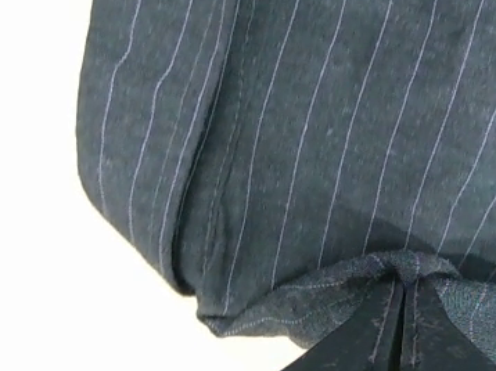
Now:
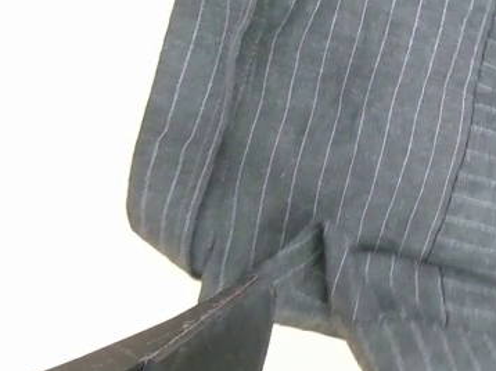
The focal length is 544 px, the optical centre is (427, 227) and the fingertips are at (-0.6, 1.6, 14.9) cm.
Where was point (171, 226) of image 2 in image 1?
[141, 218]
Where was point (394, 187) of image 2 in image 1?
out of view
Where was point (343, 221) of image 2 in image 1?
[422, 211]
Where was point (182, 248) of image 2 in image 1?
[160, 254]
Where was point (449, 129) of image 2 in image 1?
out of view
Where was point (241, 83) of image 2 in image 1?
out of view
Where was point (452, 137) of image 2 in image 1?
out of view
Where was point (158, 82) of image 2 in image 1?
out of view
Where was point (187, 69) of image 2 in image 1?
out of view
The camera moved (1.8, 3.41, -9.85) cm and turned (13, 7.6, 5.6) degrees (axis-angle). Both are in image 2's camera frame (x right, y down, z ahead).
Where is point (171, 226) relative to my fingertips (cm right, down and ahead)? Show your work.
Match in image 1: (141, 218)
Lens distortion: small
Without the rotation = (141, 218) rotated by (-13, -7.6, -5.6) degrees = (38, 383)
Parallax in y = 383 - 226 = 157 px
Pixels from centre = 383 - 227 = 156 px
Depth = (focal length · move down - pixels from centre · move ahead) / parallax = (544 · 3.41 - 156 · (-9.85)) / 157 = (1855.04 - (-1536.6)) / 157 = 3391.64 / 157 = 21.6 cm
Right of the camera = (x - centre x) · depth / focal length = (171 - 427) · 21.6 / 544 = -10.2 cm
Down from the camera = (y - centre y) · depth / focal length = (226 - 227) · 21.6 / 544 = 0.0 cm
Offset = (right, down, depth) - fingertips = (-10.2, 0.0, 21.6) - (-0.6, 1.6, 14.9) = (-9.6, -1.6, 6.7) cm
Would closing now pinch that exact spot? no
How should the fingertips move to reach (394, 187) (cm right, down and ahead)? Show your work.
Match in image 1: out of view, so can't triangulate
Estimated depth ≈ 25.1 cm
Right of the camera = (x - centre x) · depth / focal length = (394 - 427) · 25.1 / 544 = -1.5 cm
Down from the camera = (y - centre y) · depth / focal length = (187 - 227) · 25.1 / 544 = -1.8 cm
Offset = (right, down, depth) - fingertips = (-1.5, -1.8, 25.1) - (-0.6, 1.6, 14.9) = (-0.9, -3.4, 10.2) cm
Would closing now pinch that exact spot? no
